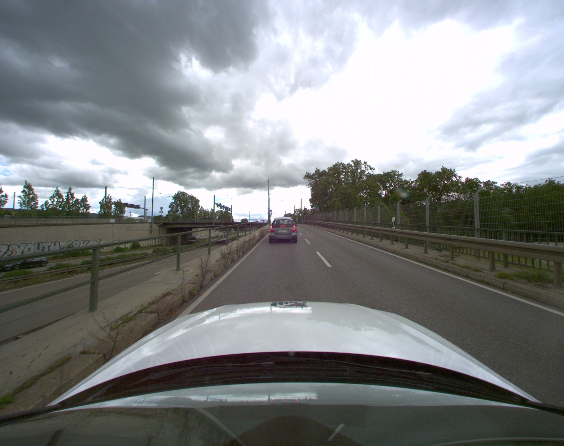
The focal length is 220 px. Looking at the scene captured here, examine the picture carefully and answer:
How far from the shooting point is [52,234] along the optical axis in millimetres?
33029

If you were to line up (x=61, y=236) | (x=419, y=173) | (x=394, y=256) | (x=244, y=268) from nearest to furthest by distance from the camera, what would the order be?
1. (x=244, y=268)
2. (x=394, y=256)
3. (x=61, y=236)
4. (x=419, y=173)

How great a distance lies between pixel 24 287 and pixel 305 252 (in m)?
20.7

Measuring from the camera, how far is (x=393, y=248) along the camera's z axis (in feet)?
31.8

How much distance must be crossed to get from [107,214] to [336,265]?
222ft

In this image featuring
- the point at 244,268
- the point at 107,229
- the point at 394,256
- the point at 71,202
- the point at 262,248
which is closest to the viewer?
the point at 244,268

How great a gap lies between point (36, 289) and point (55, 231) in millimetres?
24678

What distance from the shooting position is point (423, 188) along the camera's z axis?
63150mm

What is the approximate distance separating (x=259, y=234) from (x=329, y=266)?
1240cm

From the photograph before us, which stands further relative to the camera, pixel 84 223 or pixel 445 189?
pixel 445 189

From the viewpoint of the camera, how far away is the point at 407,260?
773 centimetres

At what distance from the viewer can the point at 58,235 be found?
33937 mm

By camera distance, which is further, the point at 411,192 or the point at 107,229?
the point at 411,192

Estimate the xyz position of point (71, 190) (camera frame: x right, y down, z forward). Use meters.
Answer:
(-51.23, -7.88, 54.26)

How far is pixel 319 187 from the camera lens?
43312mm

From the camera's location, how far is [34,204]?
1568 inches

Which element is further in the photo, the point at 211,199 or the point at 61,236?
the point at 211,199

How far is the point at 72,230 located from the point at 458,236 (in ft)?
161

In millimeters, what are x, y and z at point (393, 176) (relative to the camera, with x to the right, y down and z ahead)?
(32371, -13306, 62490)

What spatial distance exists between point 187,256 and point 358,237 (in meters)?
28.4

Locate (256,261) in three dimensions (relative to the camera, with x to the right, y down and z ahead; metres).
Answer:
(-0.89, 1.36, 7.89)

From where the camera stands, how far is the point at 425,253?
26.5 feet

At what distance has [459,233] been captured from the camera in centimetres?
751
